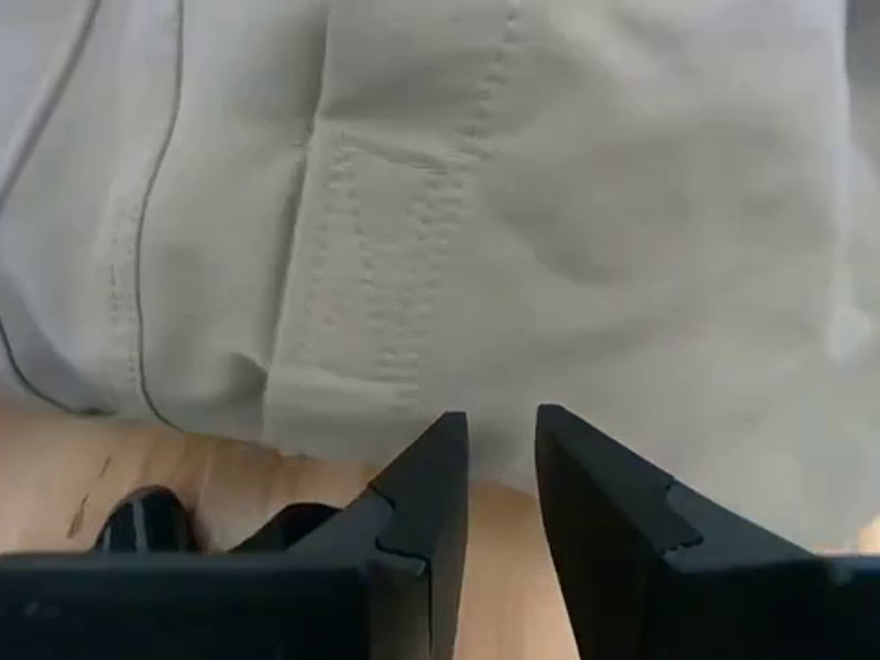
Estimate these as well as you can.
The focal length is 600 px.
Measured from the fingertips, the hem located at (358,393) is 3.0 centimetres away.
